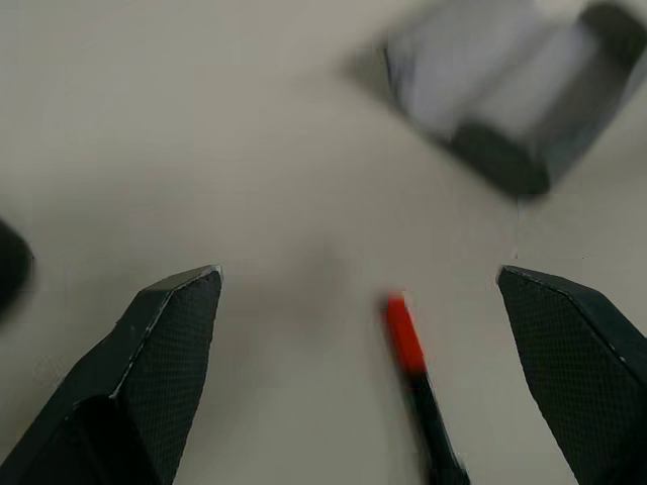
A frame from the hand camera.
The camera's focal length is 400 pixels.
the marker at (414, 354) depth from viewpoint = 0.169 meters.
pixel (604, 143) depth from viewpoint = 0.245 meters.
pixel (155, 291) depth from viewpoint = 0.075 meters.
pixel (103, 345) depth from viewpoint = 0.064 meters.
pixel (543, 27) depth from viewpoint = 0.290 meters.
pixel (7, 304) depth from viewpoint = 0.166 meters.
